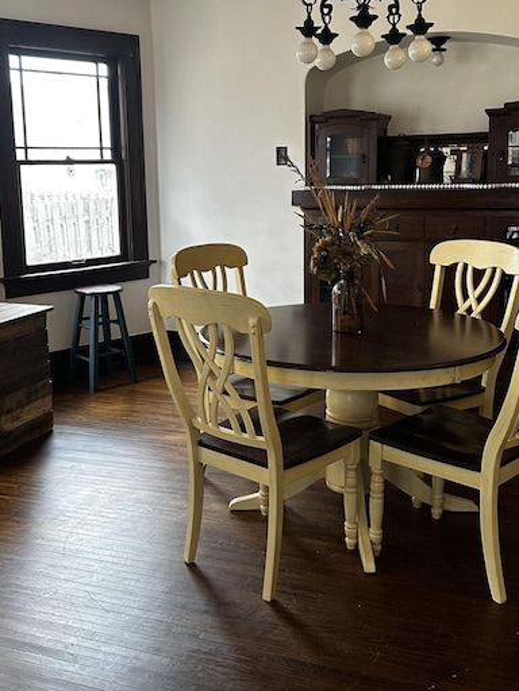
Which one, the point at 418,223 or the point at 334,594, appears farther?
the point at 418,223

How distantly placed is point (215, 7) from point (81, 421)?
9.60 ft

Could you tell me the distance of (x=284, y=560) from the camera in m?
2.94

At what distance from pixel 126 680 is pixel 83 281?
133 inches

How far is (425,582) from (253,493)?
0.97 m

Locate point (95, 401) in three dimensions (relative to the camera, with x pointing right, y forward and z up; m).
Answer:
(-1.00, 4.87, -0.34)

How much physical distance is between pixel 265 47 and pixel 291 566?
11.9 feet

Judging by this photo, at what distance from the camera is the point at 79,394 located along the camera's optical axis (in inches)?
198

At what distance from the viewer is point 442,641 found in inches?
96.7

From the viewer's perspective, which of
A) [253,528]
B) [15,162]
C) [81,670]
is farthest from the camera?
[15,162]

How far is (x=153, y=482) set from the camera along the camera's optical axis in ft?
11.9

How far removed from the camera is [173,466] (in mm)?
3816

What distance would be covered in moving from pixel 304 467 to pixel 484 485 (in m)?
0.57

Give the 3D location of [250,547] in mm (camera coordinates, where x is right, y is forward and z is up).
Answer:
(-35, 3040, -746)

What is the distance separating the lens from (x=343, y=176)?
5356 millimetres

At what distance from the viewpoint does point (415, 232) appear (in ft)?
16.6

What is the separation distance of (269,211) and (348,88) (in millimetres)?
1108

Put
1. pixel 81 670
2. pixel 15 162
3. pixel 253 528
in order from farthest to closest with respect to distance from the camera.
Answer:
pixel 15 162
pixel 253 528
pixel 81 670

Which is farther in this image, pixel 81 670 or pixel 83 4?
pixel 83 4

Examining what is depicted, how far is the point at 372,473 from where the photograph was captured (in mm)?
2872

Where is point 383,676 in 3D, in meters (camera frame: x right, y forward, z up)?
(0.34, 2.30, -0.91)

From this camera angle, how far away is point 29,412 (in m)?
4.16

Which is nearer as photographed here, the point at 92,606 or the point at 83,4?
the point at 92,606
